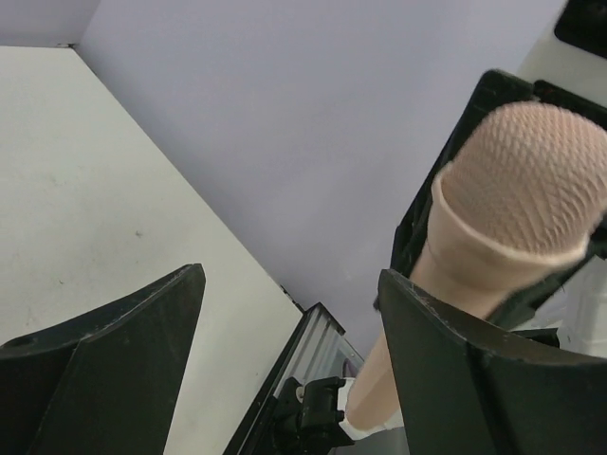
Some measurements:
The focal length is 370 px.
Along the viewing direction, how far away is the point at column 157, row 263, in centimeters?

Close to 59.1 cm.

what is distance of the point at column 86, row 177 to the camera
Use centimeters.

58.2 cm from the camera.

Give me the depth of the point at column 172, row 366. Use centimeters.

Depth: 11.8 cm.

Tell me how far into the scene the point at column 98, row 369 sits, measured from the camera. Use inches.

It's roughly 3.0 in from the lens.

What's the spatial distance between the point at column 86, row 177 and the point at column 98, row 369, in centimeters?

~59.7 cm

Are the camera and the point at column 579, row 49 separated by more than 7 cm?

yep

